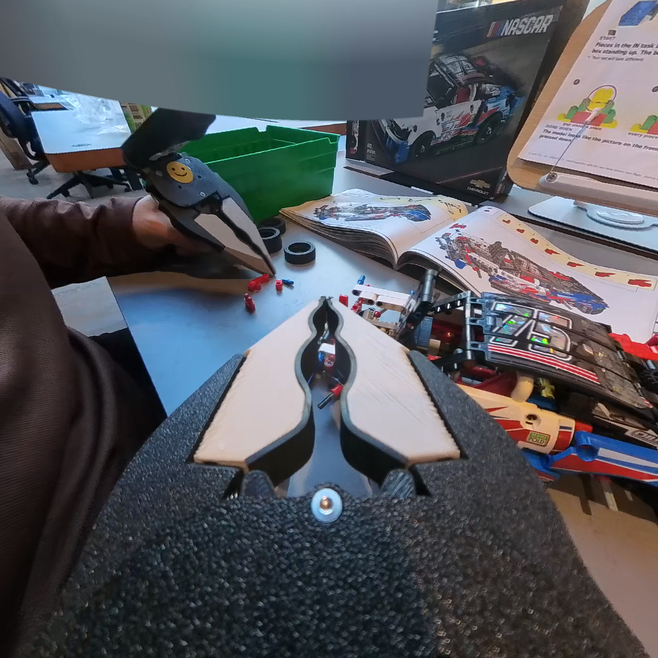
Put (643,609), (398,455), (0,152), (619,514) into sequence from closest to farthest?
1. (398,455)
2. (643,609)
3. (619,514)
4. (0,152)

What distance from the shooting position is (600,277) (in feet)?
1.110

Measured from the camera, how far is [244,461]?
0.063 meters

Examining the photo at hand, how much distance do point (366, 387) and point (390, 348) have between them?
0.023m

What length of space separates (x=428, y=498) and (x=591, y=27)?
634mm

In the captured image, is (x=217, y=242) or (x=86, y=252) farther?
(x=86, y=252)

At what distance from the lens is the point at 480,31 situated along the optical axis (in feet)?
1.484

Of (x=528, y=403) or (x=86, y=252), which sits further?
(x=86, y=252)

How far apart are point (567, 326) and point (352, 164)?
729 mm

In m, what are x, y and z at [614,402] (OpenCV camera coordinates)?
(0.147, 0.038, 0.142)

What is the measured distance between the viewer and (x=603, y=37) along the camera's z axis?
0.363m

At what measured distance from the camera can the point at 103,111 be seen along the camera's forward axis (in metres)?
0.658

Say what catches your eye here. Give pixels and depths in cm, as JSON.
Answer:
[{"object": "partly built car", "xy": [516, 356], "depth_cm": 15.6}]

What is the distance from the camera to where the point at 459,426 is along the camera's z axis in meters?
0.071

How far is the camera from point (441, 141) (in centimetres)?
57.7

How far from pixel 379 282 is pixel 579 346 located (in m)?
0.205

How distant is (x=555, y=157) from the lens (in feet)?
1.305

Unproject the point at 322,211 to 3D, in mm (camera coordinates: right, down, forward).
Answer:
(-11, -199, 467)
